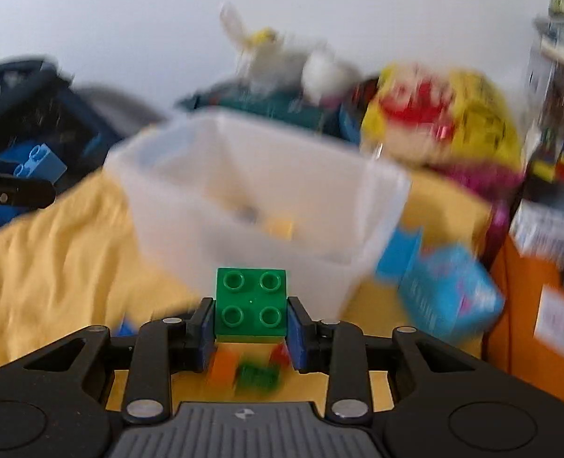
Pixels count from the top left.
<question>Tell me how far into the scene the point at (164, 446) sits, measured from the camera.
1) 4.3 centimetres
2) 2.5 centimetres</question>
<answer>1) 4.3 centimetres</answer>
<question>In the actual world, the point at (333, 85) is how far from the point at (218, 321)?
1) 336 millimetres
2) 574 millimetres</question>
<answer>2) 574 millimetres</answer>
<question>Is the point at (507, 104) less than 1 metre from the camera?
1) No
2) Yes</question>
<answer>2) Yes</answer>
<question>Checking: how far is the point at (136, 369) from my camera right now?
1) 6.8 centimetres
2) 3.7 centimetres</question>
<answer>1) 6.8 centimetres</answer>
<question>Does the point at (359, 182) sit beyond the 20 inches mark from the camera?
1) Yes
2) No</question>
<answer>2) No</answer>
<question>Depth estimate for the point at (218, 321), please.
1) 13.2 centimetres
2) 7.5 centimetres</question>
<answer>1) 13.2 centimetres</answer>
